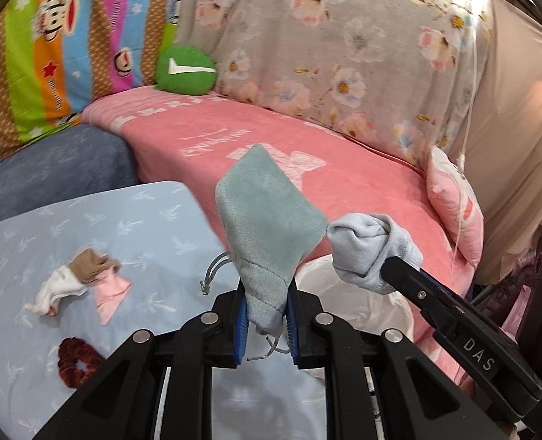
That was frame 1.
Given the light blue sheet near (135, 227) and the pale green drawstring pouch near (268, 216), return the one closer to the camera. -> pale green drawstring pouch
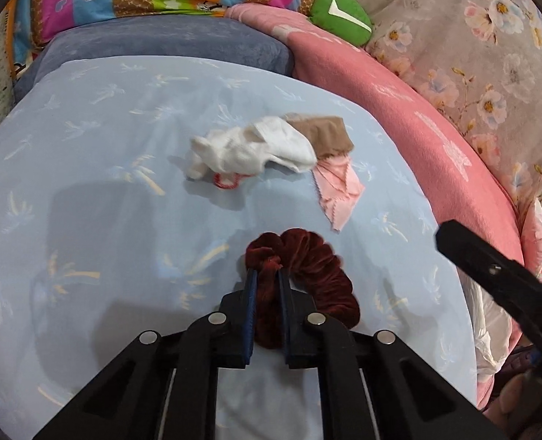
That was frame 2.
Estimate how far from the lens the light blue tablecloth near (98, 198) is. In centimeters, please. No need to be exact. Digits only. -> 13
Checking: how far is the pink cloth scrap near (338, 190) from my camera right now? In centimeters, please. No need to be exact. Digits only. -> 21
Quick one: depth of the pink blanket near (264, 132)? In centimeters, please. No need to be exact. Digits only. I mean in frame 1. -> 77
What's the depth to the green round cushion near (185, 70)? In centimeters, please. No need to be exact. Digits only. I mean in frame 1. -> 95
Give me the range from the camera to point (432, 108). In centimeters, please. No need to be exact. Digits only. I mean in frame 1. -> 68
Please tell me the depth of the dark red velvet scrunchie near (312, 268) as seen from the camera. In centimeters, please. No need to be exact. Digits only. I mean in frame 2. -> 14
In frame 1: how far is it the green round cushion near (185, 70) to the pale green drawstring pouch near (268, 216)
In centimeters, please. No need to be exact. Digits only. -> 123
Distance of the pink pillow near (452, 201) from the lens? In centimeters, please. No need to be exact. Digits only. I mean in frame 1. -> 54
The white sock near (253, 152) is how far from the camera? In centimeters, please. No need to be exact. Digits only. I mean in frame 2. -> 14
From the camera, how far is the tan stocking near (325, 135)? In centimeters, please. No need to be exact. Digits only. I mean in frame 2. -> 19
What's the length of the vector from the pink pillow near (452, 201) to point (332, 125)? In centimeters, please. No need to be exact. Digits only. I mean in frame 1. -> 64
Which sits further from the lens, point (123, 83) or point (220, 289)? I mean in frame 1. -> point (123, 83)
